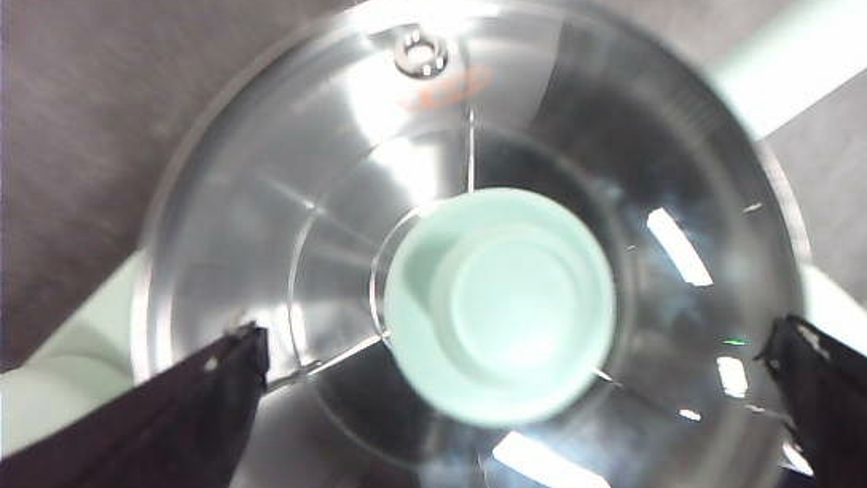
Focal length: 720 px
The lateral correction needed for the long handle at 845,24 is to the right.
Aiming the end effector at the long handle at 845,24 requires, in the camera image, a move up.
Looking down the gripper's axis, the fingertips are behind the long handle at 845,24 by 4.9 inches.
